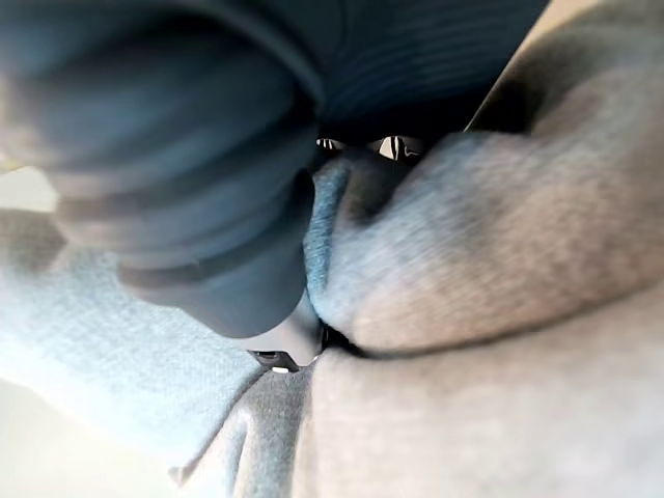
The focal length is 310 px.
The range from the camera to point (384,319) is 6.8 centimetres.
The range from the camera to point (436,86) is 7.1 centimetres.
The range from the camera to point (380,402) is 6.3 centimetres.
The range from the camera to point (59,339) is 8.6 centimetres.
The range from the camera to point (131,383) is 9.4 centimetres.
